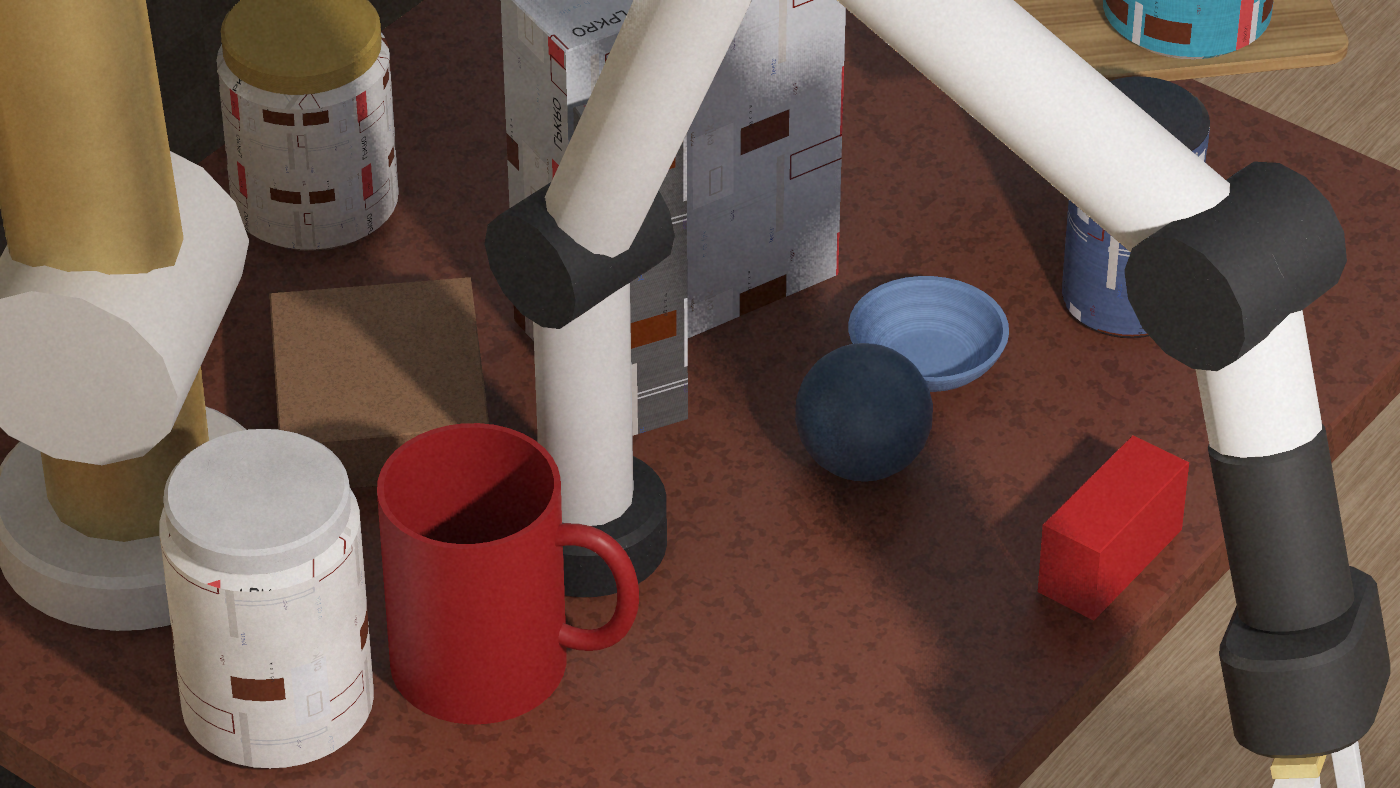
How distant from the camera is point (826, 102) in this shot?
1992mm

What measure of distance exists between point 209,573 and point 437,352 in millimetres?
272

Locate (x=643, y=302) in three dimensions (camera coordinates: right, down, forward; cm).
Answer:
(-2.7, -4.4, 192.8)

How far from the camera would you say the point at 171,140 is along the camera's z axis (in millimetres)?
2443

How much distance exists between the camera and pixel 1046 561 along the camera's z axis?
1.884 meters

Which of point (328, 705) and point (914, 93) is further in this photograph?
point (914, 93)

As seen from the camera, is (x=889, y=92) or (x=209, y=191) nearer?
(x=209, y=191)

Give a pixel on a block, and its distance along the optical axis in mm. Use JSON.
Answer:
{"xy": [1112, 527], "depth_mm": 1869}

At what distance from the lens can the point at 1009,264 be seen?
2080 mm

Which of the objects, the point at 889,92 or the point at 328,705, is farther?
the point at 889,92

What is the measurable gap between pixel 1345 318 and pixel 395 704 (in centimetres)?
54.0

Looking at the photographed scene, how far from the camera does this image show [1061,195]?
212.2 centimetres

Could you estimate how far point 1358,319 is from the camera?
204.8cm

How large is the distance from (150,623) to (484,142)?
395mm

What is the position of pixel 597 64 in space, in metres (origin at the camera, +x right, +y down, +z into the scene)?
(-0.048, -0.154, 1.887)

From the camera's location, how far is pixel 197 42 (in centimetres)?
242.3

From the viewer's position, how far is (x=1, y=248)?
2353mm

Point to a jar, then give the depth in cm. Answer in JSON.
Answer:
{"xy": [308, 120], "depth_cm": 202.5}

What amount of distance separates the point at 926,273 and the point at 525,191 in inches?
9.04
